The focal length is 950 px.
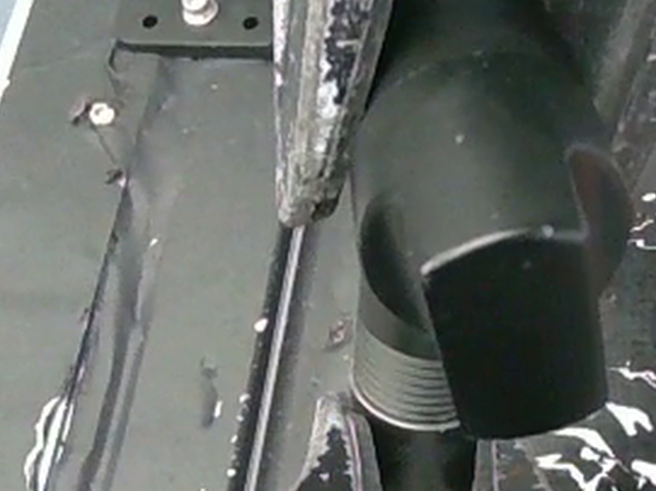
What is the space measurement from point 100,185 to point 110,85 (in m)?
0.042

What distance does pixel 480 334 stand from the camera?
0.246 ft

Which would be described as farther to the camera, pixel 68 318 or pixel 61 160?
pixel 61 160

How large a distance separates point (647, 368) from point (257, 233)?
0.140 m

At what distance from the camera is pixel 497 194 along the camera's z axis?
0.074 m

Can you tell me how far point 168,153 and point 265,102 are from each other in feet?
0.130

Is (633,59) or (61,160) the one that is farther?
(61,160)

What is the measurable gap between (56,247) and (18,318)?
28mm

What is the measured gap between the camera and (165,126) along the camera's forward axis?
0.362m

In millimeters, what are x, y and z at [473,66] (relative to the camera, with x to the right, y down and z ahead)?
(13, -16, 87)

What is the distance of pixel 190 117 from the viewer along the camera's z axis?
362mm

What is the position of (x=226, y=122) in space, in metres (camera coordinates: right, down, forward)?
(-0.036, -0.045, 0.359)

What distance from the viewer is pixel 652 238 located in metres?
0.303

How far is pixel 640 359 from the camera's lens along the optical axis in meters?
0.287

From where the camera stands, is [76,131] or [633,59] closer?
[633,59]

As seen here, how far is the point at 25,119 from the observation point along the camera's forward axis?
377 millimetres

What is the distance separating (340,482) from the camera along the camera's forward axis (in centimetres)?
10.6

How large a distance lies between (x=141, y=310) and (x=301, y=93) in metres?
0.248

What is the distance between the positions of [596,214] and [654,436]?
222 mm

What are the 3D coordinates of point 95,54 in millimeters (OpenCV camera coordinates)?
(-88, -73, 383)

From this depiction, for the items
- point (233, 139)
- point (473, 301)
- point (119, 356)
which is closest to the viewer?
point (473, 301)

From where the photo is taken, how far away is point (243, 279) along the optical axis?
33.1 cm

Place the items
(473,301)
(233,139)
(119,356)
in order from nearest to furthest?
(473,301), (119,356), (233,139)
